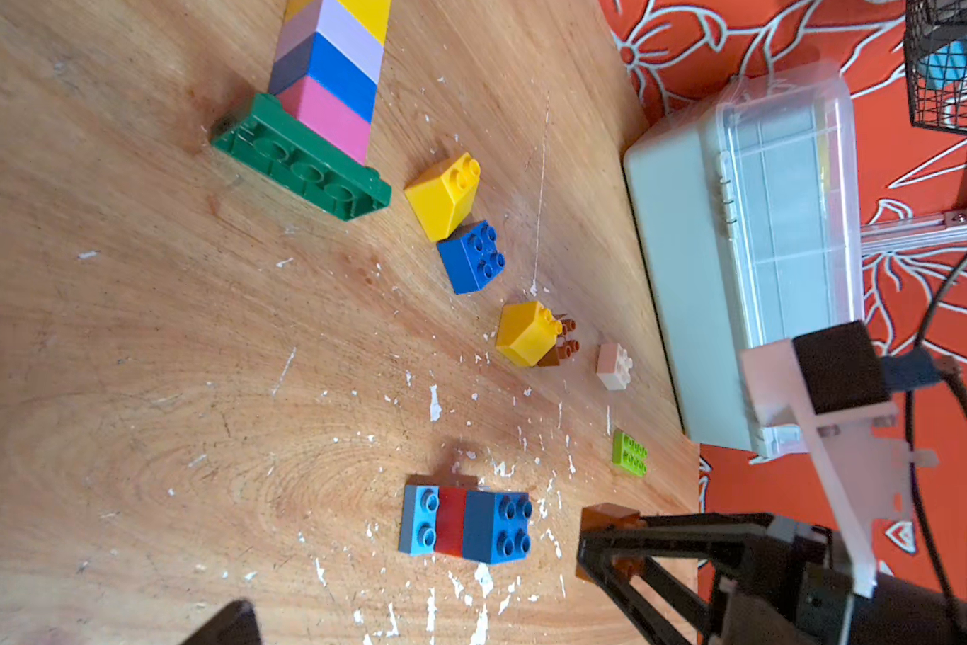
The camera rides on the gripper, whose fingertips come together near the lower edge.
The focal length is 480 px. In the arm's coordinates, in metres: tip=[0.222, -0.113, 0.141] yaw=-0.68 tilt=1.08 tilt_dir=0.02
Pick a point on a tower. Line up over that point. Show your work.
Tower: at (327, 75)
Going straight down, the gripper lands at: (195, 536)
Error right in the image ≈ 0.024 m
Error up in the image ≈ 0.167 m
Image right, in the arm's axes = (cos(yaw), sin(yaw)) = (cos(-0.68), sin(-0.68)) = (0.778, -0.629)
Image up, in the arm's axes = (-sin(yaw), cos(yaw)) = (0.629, 0.778)
Move = error right × image right + error up × image up = 0.024 × (0.778, -0.629) + 0.167 × (0.629, 0.778) = (0.124, 0.115) m
New position = tip + move = (0.222, -0.113) + (0.124, 0.115) = (0.346, 0.002) m
Length of the move = √(0.124² + 0.115²) = 0.169 m
Already lined up (within 0.02 m)? 0.169 ≥ 0.02, so no
